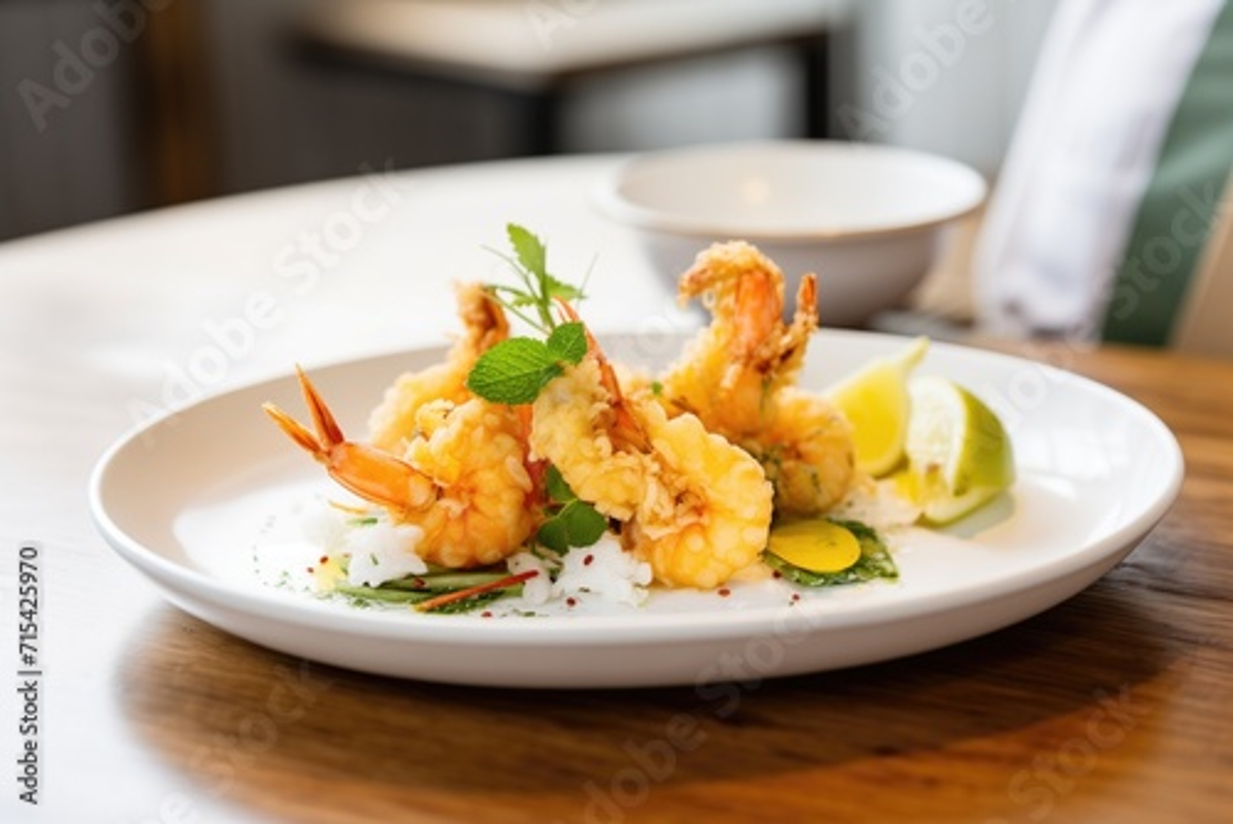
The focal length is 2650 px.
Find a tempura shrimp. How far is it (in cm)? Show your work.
Position in the image: (760, 378)
Edge pixels: (706, 250), (817, 511)
Size in pixels = sqrt((817 - 706)**2 + (511 - 250)**2) = 284 px
Actual size ~ 7.3 cm
Depth = focal length * actual size / size in pixels = 2650 * 7.3 / 284 = 68.1 cm
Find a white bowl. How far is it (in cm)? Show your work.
Position in the image: (802, 210)
Edge pixels: (595, 196), (970, 210)
Size in pixels = sqrt((970 - 595)**2 + (210 - 196)**2) = 375 px
Actual size ~ 13.9 cm
Depth = focal length * actual size / size in pixels = 2650 * 13.9 / 375 = 98.2 cm
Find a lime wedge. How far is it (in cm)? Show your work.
Position in the image: (953, 452)
Edge pixels: (943, 378), (960, 516)
Size in pixels = sqrt((960 - 943)**2 + (516 - 378)**2) = 139 px
Actual size ~ 3.7 cm
Depth = focal length * actual size / size in pixels = 2650 * 3.7 / 139 = 70.5 cm
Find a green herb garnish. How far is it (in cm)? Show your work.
Position in the image: (538, 312)
Edge pixels: (516, 403), (541, 243)
Size in pixels = sqrt((541 - 516)**2 + (403 - 243)**2) = 162 px
Actual size ~ 3.9 cm
Depth = focal length * actual size / size in pixels = 2650 * 3.9 / 162 = 63.8 cm
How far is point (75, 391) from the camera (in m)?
0.842
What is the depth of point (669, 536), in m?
0.629
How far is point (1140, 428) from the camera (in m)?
0.723
